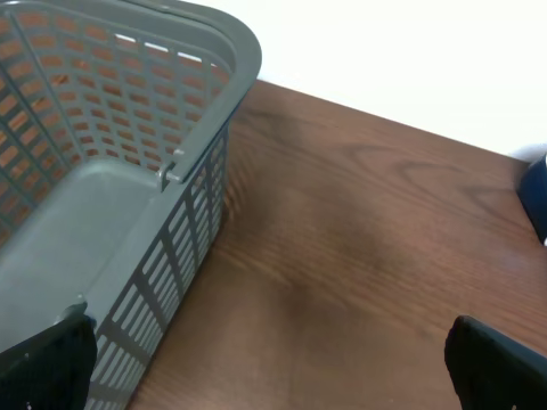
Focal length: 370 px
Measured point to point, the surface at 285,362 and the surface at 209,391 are 0.092 m apart.
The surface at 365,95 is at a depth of 0.636 m.
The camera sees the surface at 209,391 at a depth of 0.411 m.
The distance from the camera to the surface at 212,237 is 0.451 m.
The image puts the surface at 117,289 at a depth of 0.189 m.
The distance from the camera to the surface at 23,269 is 0.462 m.
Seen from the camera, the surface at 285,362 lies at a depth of 0.431 m.
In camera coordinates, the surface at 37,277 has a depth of 0.458 m.
